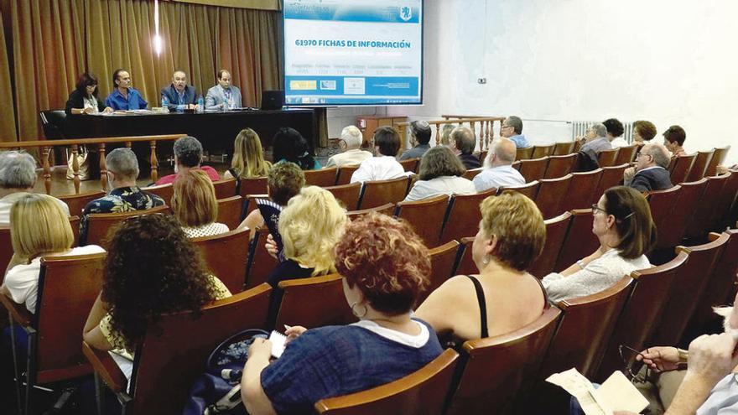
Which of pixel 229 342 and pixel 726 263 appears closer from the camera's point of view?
pixel 229 342

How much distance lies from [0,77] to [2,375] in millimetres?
6846

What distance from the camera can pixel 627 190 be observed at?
2490mm

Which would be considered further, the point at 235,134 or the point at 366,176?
the point at 235,134

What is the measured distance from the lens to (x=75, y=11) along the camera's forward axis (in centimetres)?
888

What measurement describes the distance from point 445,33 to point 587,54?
9.82 feet

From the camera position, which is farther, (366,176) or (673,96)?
(673,96)

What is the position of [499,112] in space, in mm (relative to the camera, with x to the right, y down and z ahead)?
(2205, -1602, 10602)

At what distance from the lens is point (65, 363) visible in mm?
2451

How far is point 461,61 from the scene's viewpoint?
11.2 meters

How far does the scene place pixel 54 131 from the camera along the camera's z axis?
7785mm

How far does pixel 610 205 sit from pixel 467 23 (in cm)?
909

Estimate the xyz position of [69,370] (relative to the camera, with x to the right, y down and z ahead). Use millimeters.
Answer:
(-1176, 641, 2459)

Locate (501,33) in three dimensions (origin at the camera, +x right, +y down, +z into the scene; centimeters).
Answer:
(219, -289, 1040)

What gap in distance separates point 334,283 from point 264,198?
1.52 meters

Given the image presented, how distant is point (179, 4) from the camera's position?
10055 millimetres

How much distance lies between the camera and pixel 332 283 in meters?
2.04

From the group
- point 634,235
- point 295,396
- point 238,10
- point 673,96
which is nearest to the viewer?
point 295,396

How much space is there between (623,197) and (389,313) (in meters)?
1.41

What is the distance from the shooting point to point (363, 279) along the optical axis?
147 cm

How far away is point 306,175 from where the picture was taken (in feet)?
15.4

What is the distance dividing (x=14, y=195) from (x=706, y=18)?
800 cm

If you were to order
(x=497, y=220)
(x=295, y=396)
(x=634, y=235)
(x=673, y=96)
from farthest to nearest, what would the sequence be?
(x=673, y=96)
(x=634, y=235)
(x=497, y=220)
(x=295, y=396)
